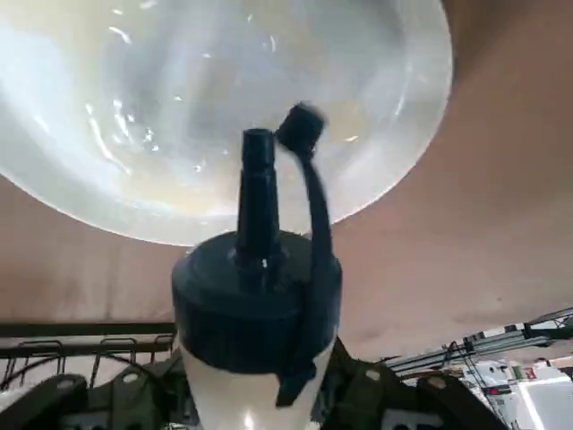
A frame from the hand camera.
Compared with the white IKEA plate located at x=178, y=98, is the spot at pixel x=492, y=348 farther from the camera?
Yes
So which is further, the spot at pixel x=339, y=150 or the spot at pixel x=236, y=392?
spot at pixel x=339, y=150
What is the depth value of the spot at pixel x=439, y=77 (centimeters)? Number only.
12.7
Where along the depth axis is the spot at pixel x=342, y=255, counting from the camera (centimeters)? Number only.
32.0
In this picture, how far from the camera is the spot at pixel x=520, y=84 (centimeters)? Number only.
16.3
